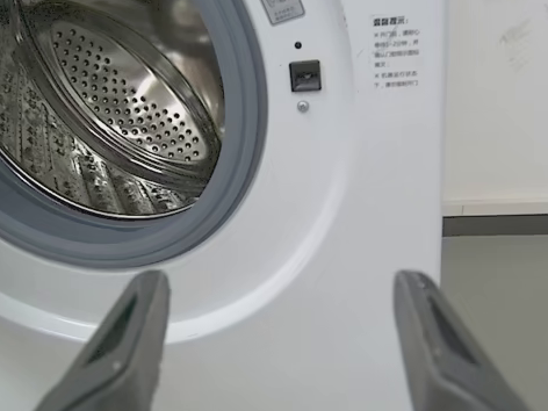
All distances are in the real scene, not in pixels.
How much is the distance from the spot at (509, 244) to the spot at (322, 260)? Spell it out. seventy centimetres
Find the depth of the spot at (65, 96). Spell it out. eighty-eight centimetres
Check which of the spot at (346, 96) and the spot at (36, 29) is farther from the camera. the spot at (36, 29)
Distance from camera: which is greater, the spot at (322, 260) or the spot at (125, 52)? the spot at (125, 52)
What is the depth value of the spot at (527, 20)? Spell it out. ninety-two centimetres
